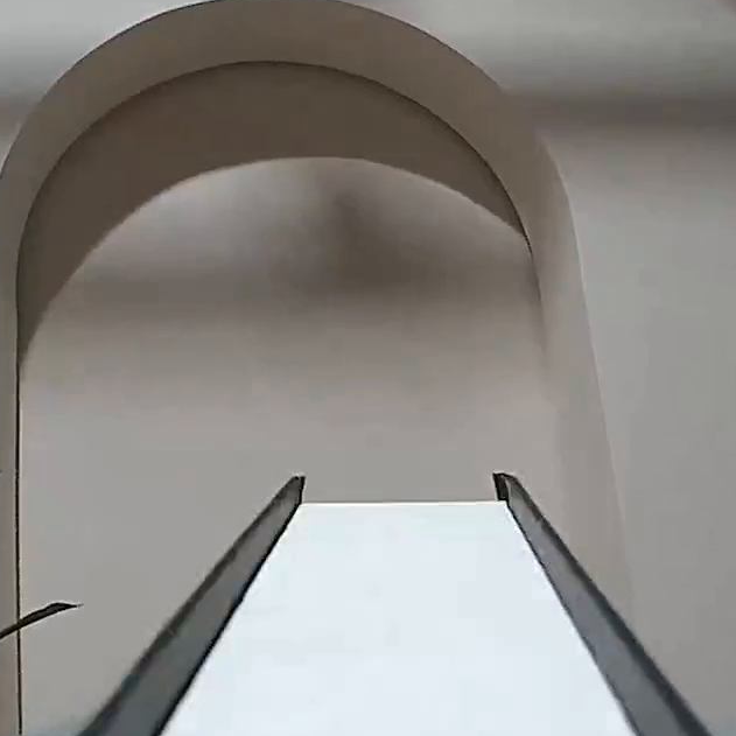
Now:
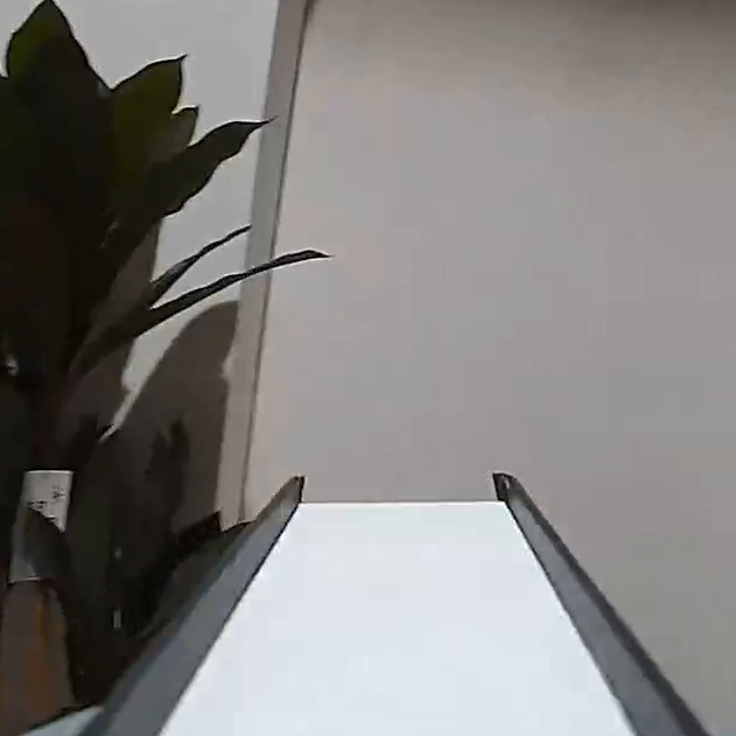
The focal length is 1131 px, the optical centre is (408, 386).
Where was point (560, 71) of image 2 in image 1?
[282, 378]
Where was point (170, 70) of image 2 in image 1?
out of view
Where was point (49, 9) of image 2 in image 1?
out of view
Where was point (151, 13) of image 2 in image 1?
out of view
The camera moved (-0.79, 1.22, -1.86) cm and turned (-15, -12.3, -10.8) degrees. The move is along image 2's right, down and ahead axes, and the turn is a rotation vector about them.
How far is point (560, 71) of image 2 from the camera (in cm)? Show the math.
In image 1: (282, 378)
Lens distortion: small
With the camera's turn undone = (282, 378) rotated by (15, 12.3, 10.8) degrees = (558, 74)
Disparity in y = 74 - 71 = 3 px, too small to triangulate
Estimated depth ~ 162.0 cm
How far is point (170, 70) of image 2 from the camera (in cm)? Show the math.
In image 1: out of view, so can't triangulate
Estimated depth ~ 112.6 cm
